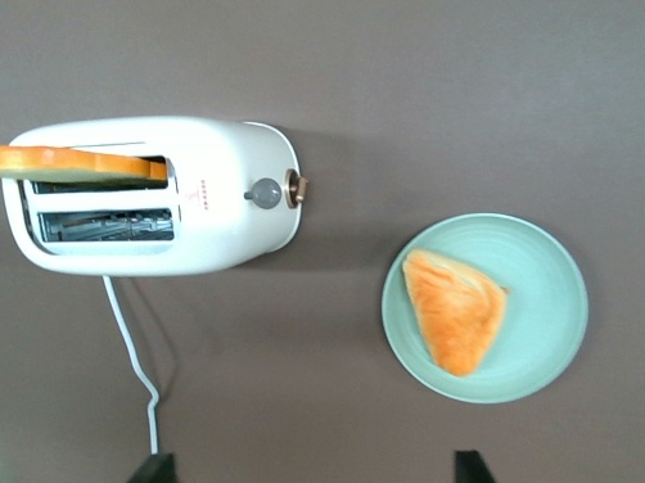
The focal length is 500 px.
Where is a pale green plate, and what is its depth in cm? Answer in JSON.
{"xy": [553, 343], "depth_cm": 50.1}
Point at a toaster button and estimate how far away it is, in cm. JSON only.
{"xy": [265, 192], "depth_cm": 38.8}
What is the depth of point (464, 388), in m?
0.528
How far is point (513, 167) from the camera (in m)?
0.483
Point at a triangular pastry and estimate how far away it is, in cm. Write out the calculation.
Pixel: (455, 311)
Opposite edges: (407, 291), (495, 337)
Size in the image = sqrt((495 - 407)^2 + (337 - 291)^2) = 99 px
True size: about 9.9 cm
Distance from the camera = focal length * true size / size in the image = 500 * 9.9 / 99 = 50.0 cm
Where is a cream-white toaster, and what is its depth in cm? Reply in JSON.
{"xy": [220, 235], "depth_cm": 39.2}
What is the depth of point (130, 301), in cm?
60.2
